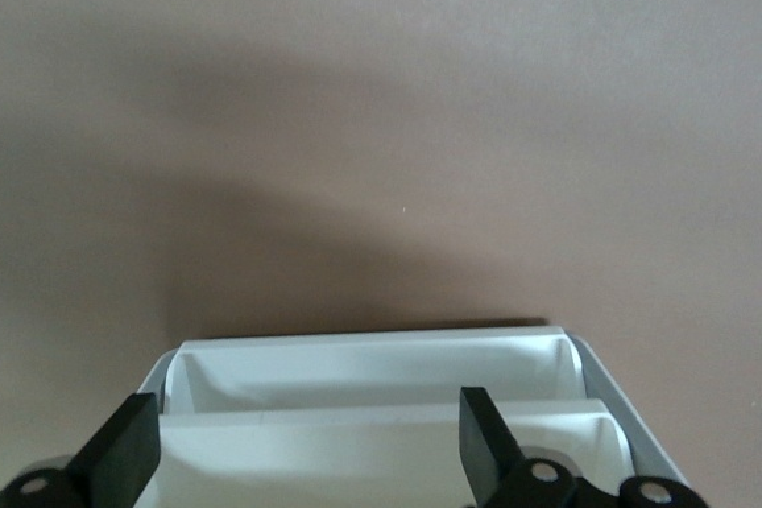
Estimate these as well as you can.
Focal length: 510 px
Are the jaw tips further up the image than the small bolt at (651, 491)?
yes
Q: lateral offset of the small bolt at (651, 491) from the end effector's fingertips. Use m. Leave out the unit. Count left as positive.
-0.068
